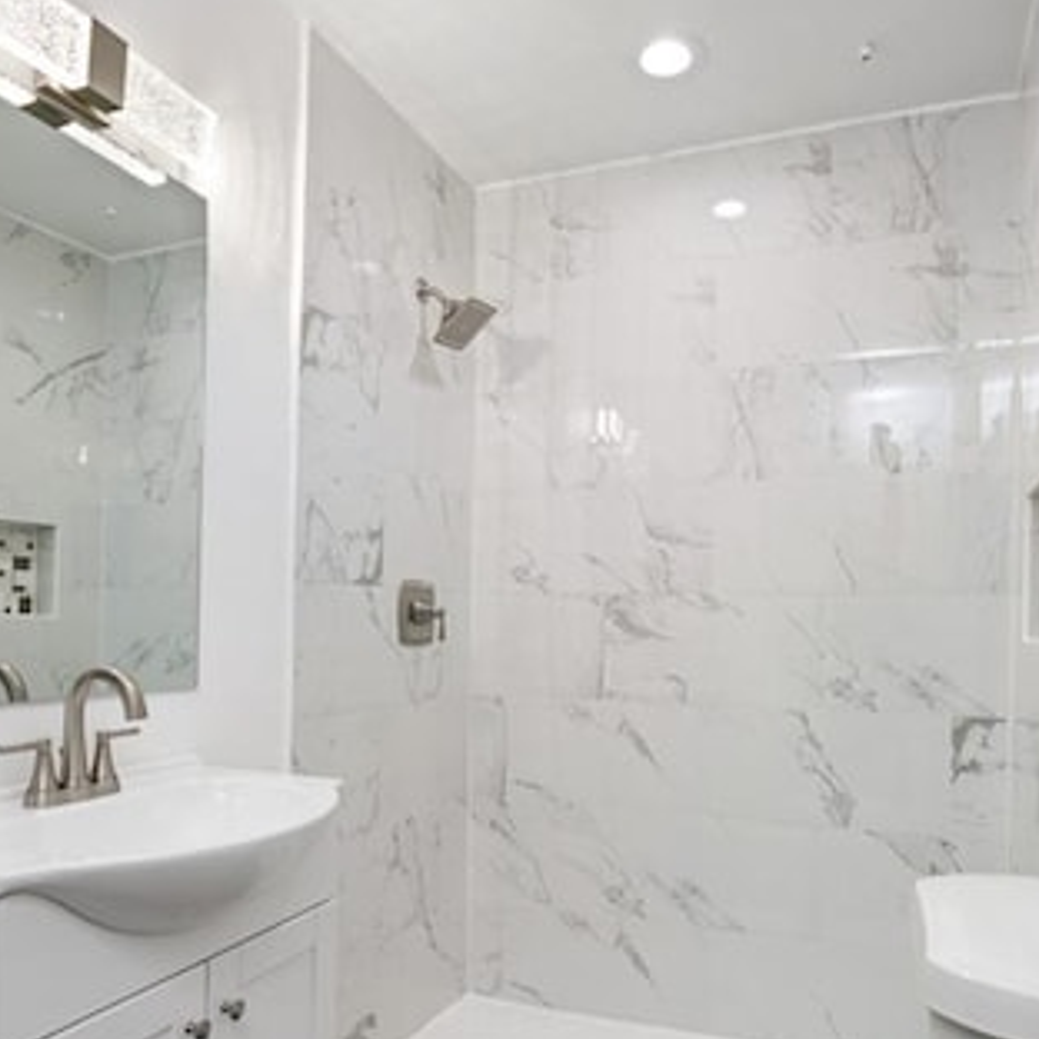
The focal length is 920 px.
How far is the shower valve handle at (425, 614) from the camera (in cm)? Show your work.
Edges: (421, 580), (421, 648)
Real size ≈ 18.0 cm
Apparent size = 648 - 580 = 68 px
Depth = focal length * real size / apparent size = 920 * 18.0 / 68 = 243.5 cm
